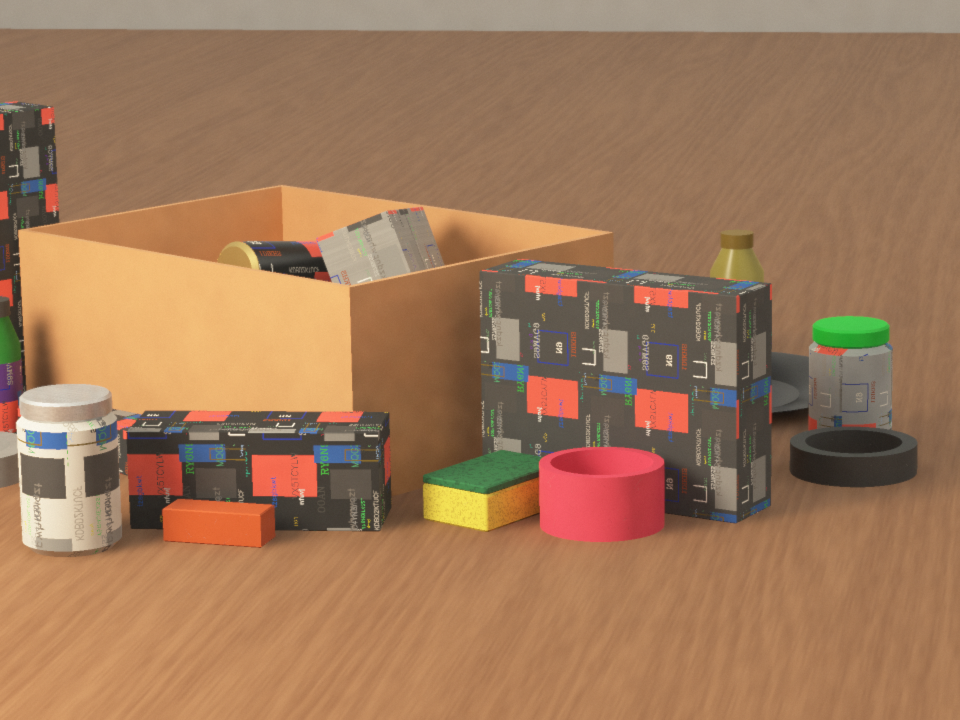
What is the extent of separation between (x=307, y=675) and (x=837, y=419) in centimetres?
68.5

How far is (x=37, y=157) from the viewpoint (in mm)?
2529

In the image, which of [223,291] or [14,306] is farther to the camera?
[14,306]

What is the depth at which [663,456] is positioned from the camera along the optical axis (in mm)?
2242

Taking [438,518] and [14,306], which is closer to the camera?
[438,518]

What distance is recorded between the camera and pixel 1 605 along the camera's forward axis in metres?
2.05

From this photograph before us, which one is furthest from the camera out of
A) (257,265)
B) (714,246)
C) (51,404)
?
(714,246)

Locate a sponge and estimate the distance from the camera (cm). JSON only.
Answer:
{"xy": [484, 491], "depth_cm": 220.1}

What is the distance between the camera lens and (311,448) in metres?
2.21

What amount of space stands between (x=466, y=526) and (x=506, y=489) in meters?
0.04

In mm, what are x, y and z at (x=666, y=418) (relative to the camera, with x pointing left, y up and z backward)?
(-139, -43, -2235)

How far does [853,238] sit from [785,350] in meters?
0.60

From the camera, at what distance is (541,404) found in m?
2.29

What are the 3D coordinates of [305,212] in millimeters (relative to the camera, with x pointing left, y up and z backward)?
(157, 133, -2708)

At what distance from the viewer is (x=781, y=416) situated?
254.8cm

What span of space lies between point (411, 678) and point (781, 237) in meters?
1.59

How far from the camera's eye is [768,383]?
2242 mm

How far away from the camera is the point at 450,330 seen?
7.663 ft
